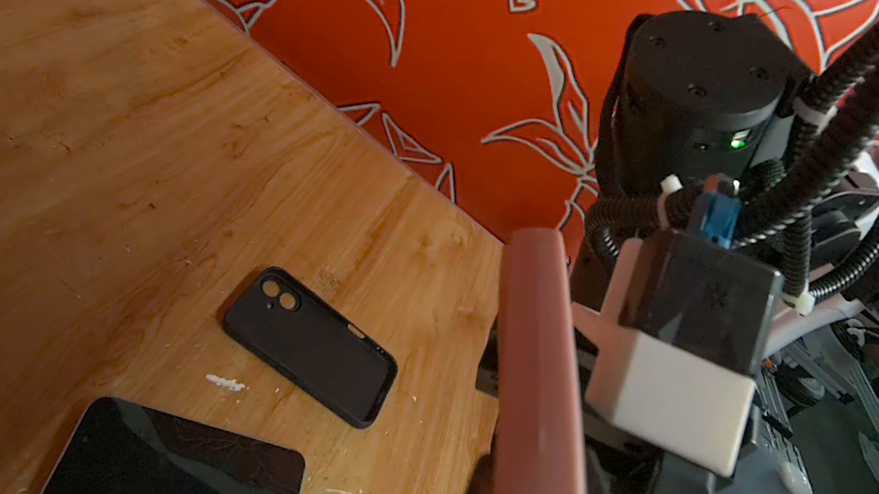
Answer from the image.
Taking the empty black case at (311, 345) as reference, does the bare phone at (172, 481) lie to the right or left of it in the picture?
left

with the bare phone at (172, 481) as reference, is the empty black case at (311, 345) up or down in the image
up

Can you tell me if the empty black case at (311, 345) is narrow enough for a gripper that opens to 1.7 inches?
nope

